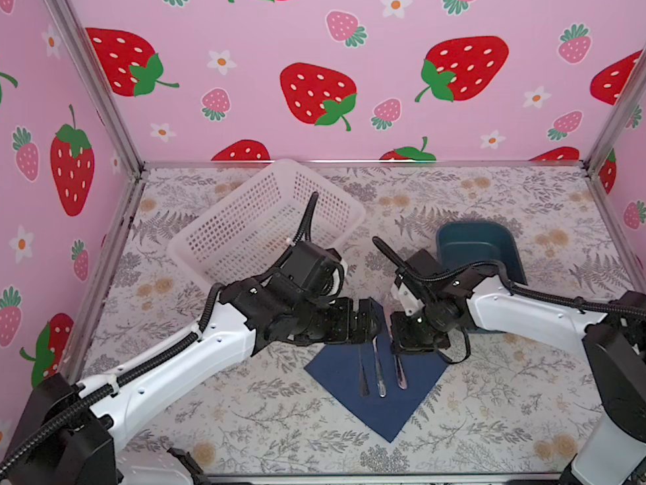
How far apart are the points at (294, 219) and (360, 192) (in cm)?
18.5
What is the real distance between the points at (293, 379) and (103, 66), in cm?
78.7
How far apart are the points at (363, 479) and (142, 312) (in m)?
0.535
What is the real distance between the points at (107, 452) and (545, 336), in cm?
47.1
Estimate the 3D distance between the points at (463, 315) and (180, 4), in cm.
79.6
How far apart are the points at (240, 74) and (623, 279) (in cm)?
94.7
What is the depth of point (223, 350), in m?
0.527
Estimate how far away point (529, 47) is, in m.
1.047
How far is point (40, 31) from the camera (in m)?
0.911
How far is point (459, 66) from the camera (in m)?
1.073
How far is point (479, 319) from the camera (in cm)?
64.5
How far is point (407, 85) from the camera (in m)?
1.115
